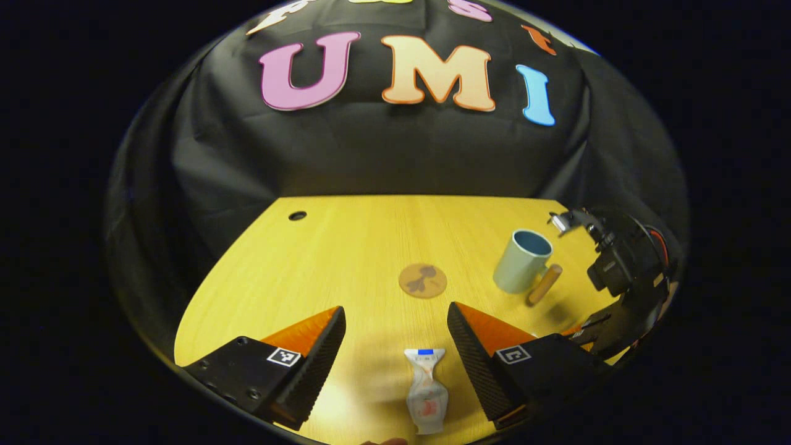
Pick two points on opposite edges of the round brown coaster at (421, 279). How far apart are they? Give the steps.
Real size ≈ 8.2 cm
Edge pixels: (398, 280), (446, 280)
Size in the image = 446 − 398 = 48 px
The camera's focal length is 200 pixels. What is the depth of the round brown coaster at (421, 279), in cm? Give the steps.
Depth = focal length × real size / size in the image = 200 × 8.2 / 48 = 34.2 cm
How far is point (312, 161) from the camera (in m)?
0.518
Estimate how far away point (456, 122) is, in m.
0.483
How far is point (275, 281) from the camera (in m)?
0.290
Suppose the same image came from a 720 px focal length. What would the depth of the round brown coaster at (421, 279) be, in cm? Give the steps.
Depth = focal length × real size / size in the image = 720 × 8.2 / 48 = 123.0 cm
